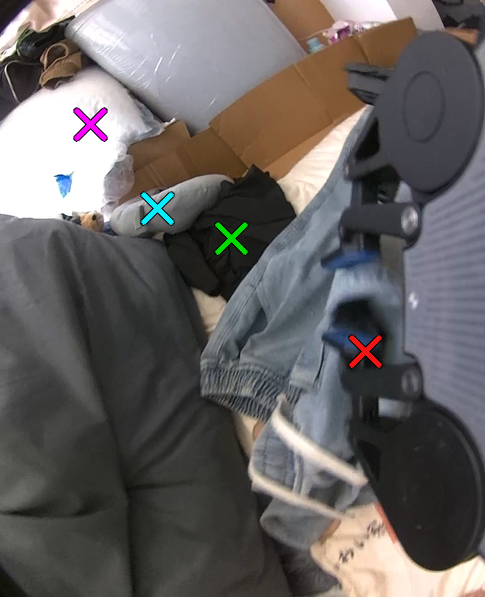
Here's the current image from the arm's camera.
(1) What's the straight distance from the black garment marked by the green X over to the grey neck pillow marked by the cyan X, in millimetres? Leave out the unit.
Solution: 162
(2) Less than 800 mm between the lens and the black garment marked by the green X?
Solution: Yes
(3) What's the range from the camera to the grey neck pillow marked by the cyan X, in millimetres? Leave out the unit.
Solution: 494
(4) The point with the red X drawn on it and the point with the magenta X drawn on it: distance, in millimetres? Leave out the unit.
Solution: 761
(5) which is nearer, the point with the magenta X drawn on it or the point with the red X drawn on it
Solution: point with the red X drawn on it
